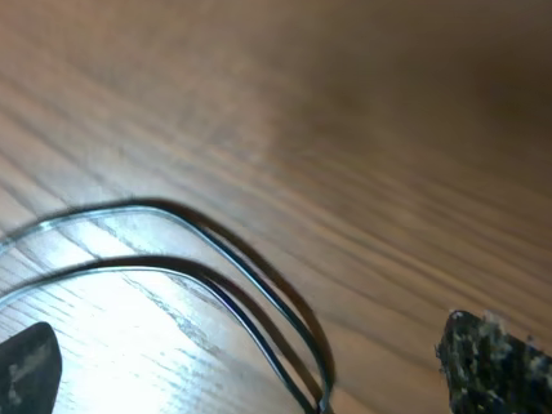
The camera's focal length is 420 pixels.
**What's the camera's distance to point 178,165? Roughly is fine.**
Depth: 7 in.

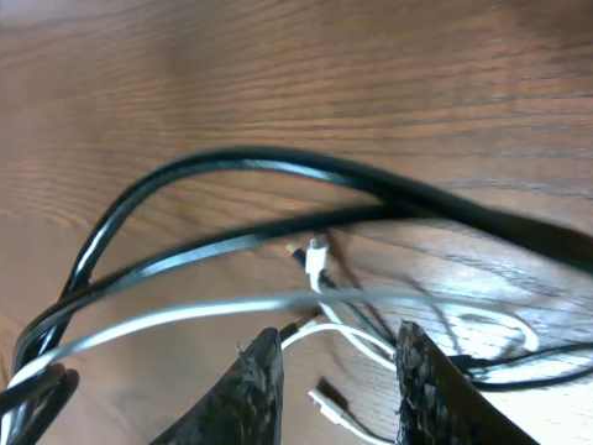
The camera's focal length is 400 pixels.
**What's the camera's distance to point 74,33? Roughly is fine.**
Depth: 16 in.

